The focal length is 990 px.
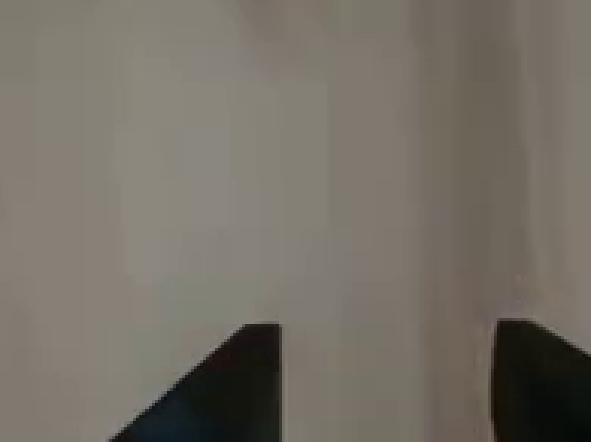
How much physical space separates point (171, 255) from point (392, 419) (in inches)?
2.50

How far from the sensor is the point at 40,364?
0.222 meters

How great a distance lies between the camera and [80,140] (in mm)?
227

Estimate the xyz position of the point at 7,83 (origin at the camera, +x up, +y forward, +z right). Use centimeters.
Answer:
(3.2, 22.6, -6.7)

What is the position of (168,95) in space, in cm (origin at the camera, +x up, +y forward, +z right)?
(3.0, 23.0, -3.0)

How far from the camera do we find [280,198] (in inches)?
9.06

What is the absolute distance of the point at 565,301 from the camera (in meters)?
0.234

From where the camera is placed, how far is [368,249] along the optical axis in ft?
0.758

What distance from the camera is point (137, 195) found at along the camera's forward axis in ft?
0.745

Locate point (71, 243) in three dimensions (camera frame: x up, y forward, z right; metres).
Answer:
(-0.005, 0.225, -0.051)

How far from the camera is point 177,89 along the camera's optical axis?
23.0 centimetres

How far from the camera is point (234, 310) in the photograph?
0.227 meters

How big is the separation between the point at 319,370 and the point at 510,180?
0.211 feet

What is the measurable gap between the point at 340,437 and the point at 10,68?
0.115 metres

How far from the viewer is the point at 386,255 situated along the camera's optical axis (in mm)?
231

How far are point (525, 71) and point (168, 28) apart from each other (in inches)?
3.41

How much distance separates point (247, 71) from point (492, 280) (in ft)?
0.250
